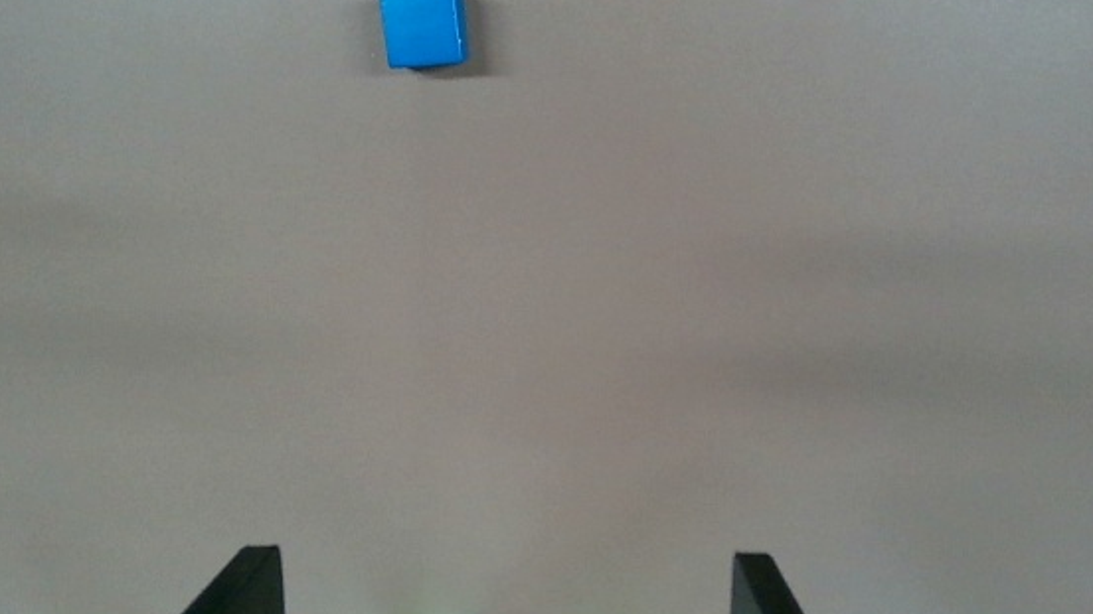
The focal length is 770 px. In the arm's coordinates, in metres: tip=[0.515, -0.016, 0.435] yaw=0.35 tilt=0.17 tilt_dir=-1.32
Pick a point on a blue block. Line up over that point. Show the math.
Blue block: at (423, 16)
Going straight down, the gripper lands at: (555, 204)
Gap right in the picture ~ -0.083 m
Gap up in the picture ~ 0.136 m
Picture right, in the arm's axes = (cos(yaw), sin(yaw)) = (cos(0.35), sin(0.35)) = (0.939, 0.343)
Picture up, in the arm's axes = (-sin(yaw), cos(yaw)) = (-0.343, 0.939)
Move = gap right * picture right + gap up * picture up = -0.083 * (0.939, 0.343) + 0.136 * (-0.343, 0.939) = (-0.125, 0.099) m
Goal = tip + move = (0.515, -0.016) + (-0.125, 0.099) = (0.390, 0.083) m
Length of the move = sqrt((-0.125)**2 + 0.099**2) = 0.159 m
Already lined up (within 0.02 m)? 0.159 >= 0.02, so no
